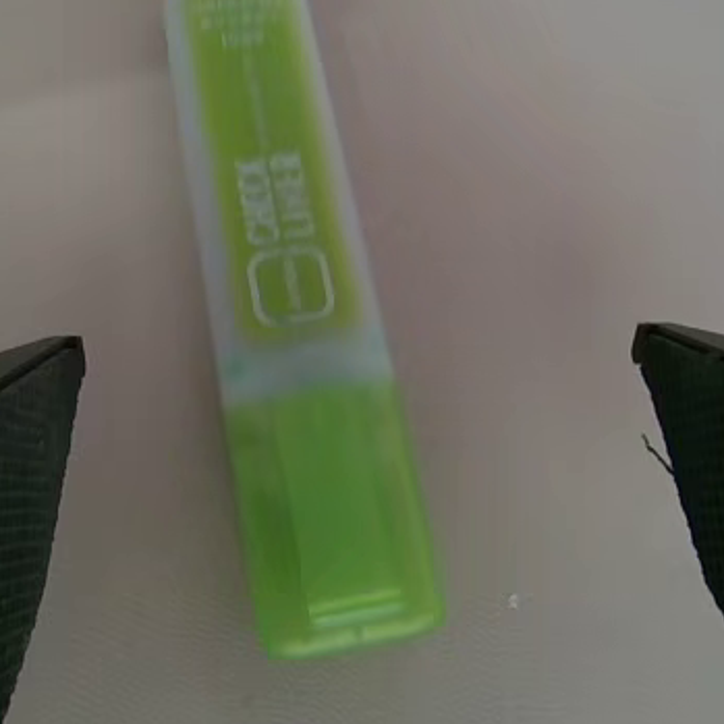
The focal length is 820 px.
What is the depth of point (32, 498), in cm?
8.2
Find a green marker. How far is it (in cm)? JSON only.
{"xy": [339, 559], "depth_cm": 10.6}
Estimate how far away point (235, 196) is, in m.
0.12
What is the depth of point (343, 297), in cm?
12.0
